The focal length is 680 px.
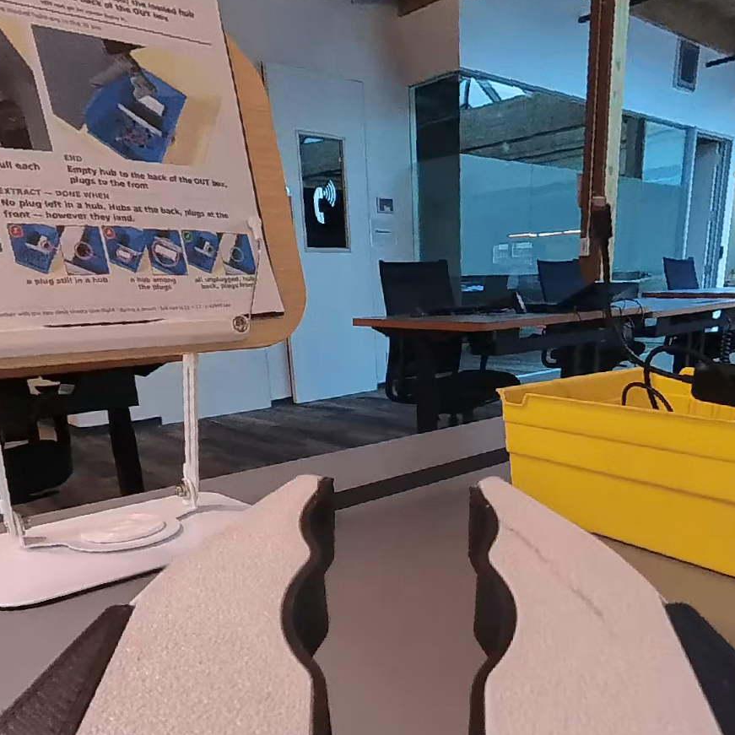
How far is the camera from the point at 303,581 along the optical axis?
3.67 inches

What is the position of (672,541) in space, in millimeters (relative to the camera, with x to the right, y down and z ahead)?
(206, 121, 433)

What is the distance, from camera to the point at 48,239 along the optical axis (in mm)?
487

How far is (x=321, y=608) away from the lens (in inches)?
3.92

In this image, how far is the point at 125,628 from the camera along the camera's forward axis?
8.5 centimetres

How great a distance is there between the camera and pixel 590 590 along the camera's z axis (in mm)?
88

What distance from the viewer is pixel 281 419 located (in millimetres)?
4969

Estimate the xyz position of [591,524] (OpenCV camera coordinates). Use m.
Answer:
(0.169, 0.124, 0.491)

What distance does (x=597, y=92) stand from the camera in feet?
16.098

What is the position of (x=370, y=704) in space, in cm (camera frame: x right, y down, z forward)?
(0.0, 15.7, 28.5)

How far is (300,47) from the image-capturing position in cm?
566.0

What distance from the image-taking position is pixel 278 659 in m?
0.078
